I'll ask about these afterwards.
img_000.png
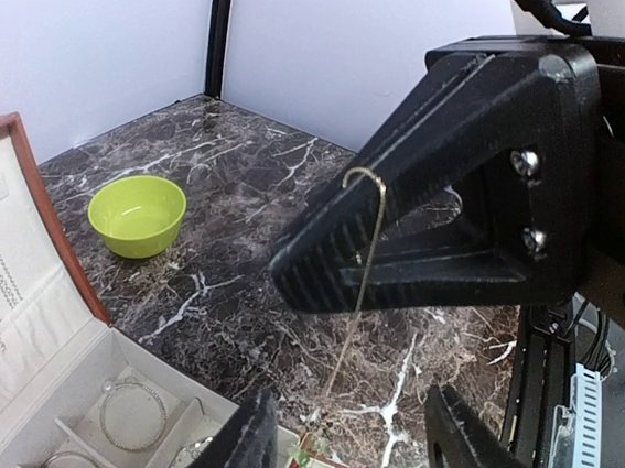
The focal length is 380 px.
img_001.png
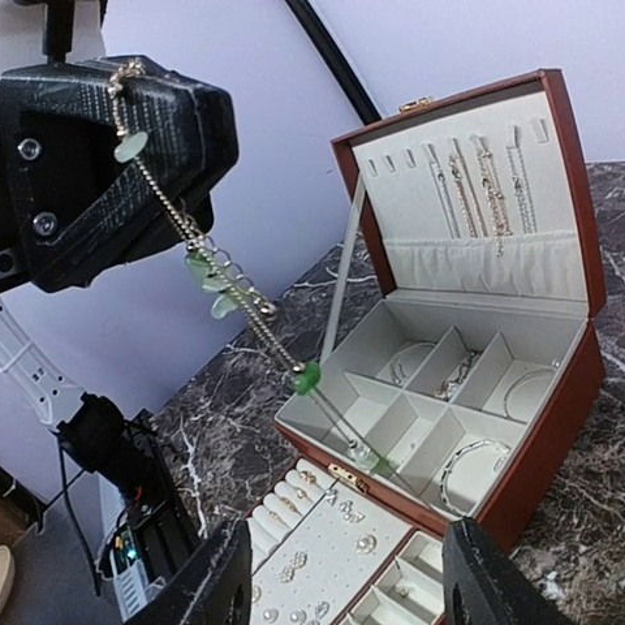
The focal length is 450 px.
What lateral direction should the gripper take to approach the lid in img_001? right
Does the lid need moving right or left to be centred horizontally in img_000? right
